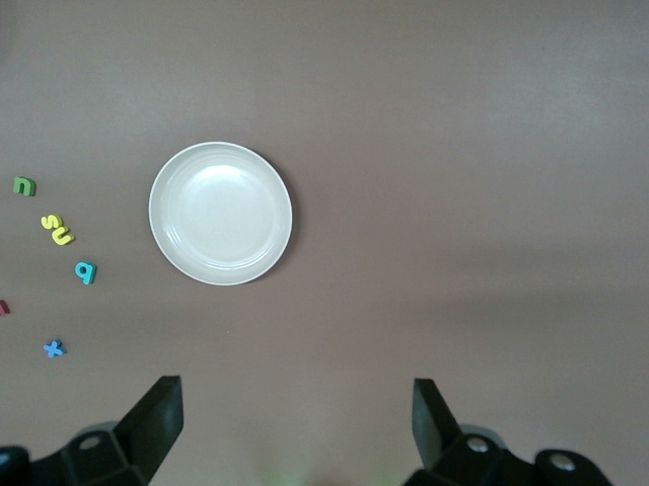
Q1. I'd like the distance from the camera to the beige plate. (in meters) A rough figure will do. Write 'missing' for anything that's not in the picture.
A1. 0.55 metres

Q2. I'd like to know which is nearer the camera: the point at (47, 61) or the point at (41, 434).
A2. The point at (47, 61)

